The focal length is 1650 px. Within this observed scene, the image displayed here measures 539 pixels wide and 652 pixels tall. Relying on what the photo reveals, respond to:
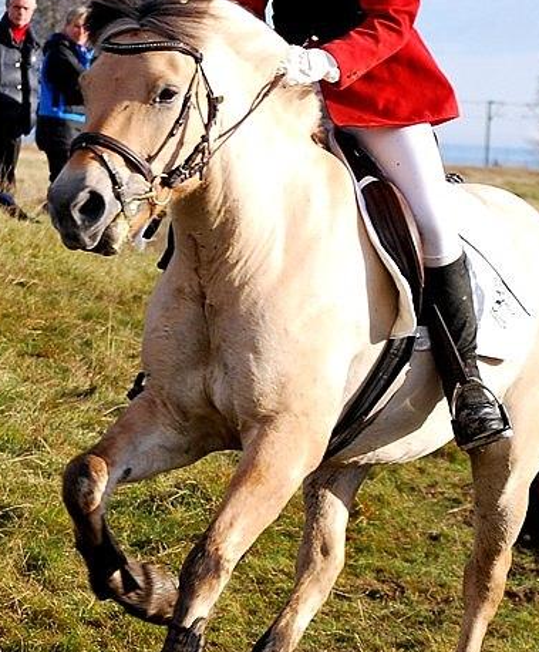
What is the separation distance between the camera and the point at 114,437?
5.10 metres

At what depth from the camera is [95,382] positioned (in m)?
9.30

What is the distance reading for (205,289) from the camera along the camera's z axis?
5.11 meters

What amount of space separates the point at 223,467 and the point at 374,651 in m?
1.90

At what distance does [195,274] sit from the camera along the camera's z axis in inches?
202

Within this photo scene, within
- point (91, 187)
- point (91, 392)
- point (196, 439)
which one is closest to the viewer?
point (91, 187)

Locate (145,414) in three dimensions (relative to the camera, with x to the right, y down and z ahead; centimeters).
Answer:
(-39, 28, 517)

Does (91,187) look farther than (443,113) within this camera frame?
No

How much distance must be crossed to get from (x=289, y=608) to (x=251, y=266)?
1568 mm

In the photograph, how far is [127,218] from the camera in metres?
4.53

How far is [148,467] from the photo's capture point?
5.13m

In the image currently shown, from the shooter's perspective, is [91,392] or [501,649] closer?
[501,649]

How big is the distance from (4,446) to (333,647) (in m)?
2.07

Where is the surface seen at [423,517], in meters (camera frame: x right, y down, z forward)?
(0.83, 1.03, 8.96)

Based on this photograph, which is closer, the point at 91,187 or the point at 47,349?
the point at 91,187

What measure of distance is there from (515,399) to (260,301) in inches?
76.3

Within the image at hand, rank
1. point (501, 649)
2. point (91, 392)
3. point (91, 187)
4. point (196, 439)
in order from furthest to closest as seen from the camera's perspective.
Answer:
point (91, 392)
point (501, 649)
point (196, 439)
point (91, 187)

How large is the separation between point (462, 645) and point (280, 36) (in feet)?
8.44

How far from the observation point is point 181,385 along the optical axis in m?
5.13

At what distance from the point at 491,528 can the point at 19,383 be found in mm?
3170

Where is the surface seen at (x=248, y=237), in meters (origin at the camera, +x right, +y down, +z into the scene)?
(-0.07, -0.27, 5.07)

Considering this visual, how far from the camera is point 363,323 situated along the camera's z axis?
539cm

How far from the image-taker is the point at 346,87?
18.3 feet
